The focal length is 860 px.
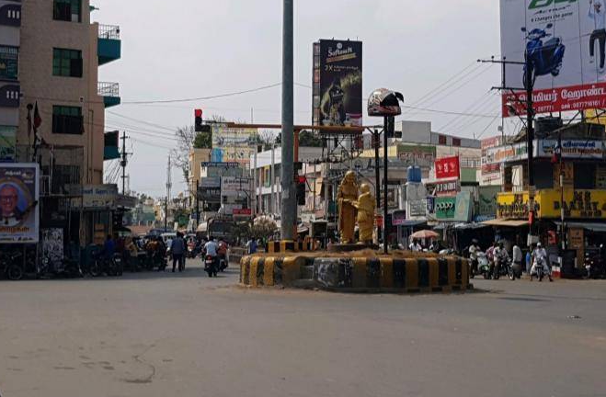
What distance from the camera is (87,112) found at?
45916 mm

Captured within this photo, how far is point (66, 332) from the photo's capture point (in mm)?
12377

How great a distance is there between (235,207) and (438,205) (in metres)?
33.9

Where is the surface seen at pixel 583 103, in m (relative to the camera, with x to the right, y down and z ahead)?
(13.63, -4.63, 41.70)

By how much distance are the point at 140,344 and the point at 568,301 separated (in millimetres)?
12354

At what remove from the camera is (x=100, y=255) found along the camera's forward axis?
33665 millimetres

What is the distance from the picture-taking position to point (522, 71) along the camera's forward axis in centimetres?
4311

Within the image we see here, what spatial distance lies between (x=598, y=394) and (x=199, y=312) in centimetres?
849

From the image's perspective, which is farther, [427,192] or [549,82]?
[427,192]

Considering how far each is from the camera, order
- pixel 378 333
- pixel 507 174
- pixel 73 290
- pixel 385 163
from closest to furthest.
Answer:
pixel 378 333 → pixel 73 290 → pixel 385 163 → pixel 507 174

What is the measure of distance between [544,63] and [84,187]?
75.6ft

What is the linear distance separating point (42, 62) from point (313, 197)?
92.5 ft

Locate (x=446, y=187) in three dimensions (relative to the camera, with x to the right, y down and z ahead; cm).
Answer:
(814, -65, 4878)

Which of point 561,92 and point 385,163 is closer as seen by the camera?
point 385,163

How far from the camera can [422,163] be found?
211 ft

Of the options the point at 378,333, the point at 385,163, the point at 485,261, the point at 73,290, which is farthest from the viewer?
the point at 485,261

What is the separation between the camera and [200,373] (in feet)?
29.7

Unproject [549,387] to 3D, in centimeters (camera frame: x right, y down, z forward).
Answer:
(242, 186, 850)

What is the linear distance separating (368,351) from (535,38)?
1392 inches

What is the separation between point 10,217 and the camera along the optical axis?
30.0 meters

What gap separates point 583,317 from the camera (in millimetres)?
15917

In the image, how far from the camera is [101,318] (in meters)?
14.4

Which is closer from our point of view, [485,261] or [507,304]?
[507,304]
